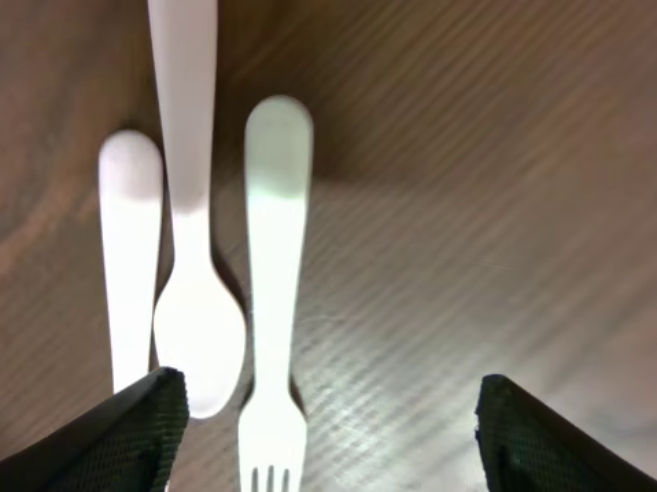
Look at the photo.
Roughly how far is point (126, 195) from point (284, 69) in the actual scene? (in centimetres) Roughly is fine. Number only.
7
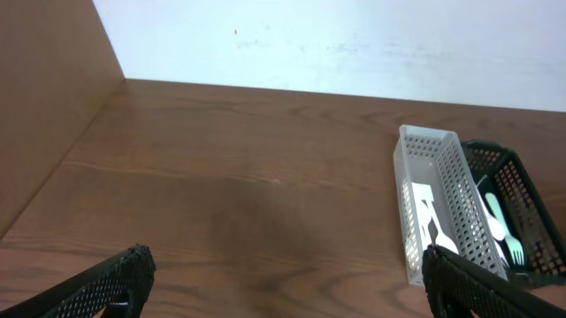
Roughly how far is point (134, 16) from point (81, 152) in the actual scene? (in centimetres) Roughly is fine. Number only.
36
